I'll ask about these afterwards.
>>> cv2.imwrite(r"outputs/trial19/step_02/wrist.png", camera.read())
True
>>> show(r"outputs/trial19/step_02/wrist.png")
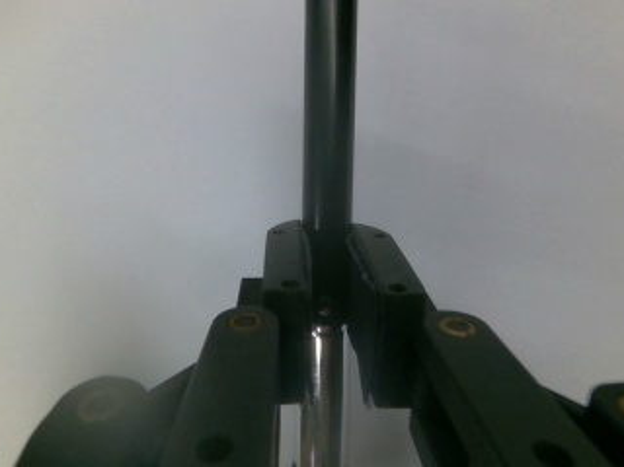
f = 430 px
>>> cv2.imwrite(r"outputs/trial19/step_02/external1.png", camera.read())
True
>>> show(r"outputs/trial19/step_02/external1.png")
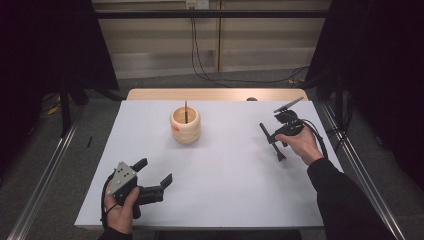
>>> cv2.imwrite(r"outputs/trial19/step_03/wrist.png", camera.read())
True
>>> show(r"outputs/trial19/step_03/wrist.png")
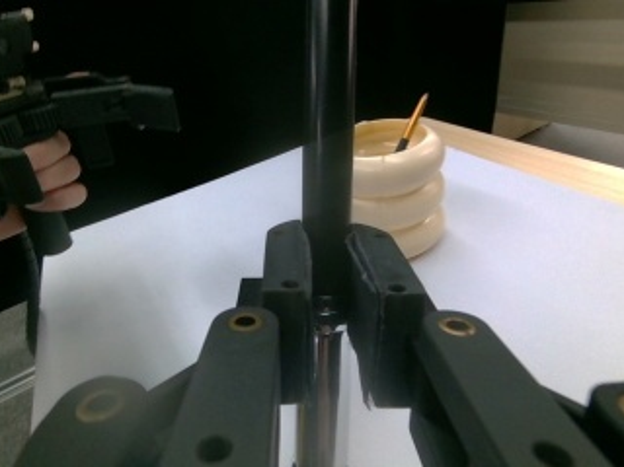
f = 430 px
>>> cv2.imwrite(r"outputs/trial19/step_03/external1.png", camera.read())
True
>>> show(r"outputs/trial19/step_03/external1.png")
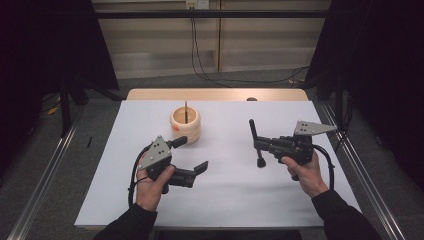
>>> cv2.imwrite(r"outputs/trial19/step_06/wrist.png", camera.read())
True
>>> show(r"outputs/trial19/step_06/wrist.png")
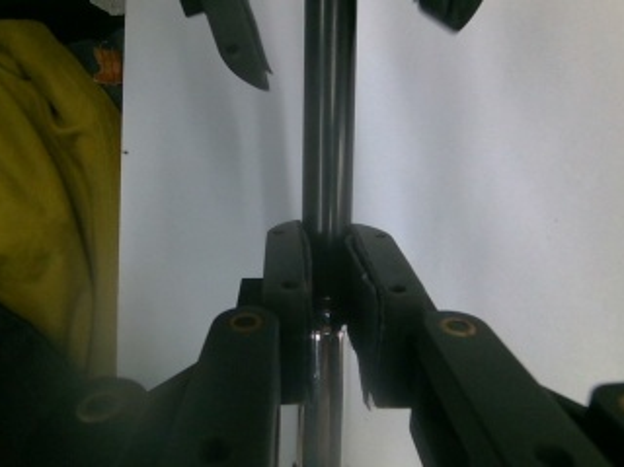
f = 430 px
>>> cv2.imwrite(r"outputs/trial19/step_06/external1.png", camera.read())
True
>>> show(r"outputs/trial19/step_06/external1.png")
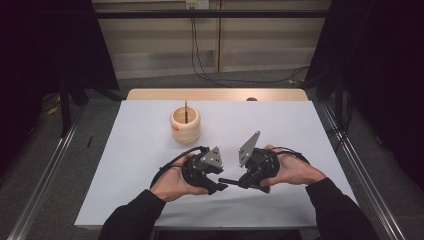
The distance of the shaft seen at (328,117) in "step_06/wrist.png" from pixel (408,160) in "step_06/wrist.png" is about 10.6 centimeters.
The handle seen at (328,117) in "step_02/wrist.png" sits 8.0 centimeters from the camera.
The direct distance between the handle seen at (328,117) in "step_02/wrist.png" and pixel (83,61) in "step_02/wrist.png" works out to 14.6 centimeters.
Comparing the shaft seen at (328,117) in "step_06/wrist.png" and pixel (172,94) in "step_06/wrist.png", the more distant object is pixel (172,94) in "step_06/wrist.png".
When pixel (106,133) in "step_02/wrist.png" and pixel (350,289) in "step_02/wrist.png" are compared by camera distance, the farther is pixel (106,133) in "step_02/wrist.png".
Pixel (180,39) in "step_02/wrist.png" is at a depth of 16.8 centimeters.
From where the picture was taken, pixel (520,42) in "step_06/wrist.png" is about 18.2 centimeters away.
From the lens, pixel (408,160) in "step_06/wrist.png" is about 17.9 centimeters away.
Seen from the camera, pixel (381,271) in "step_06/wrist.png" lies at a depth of 7.8 centimeters.
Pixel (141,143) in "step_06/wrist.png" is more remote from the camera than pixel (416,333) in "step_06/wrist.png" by 11.8 centimeters.
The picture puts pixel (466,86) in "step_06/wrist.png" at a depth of 18.2 centimeters.
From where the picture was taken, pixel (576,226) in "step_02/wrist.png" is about 14.2 centimeters away.
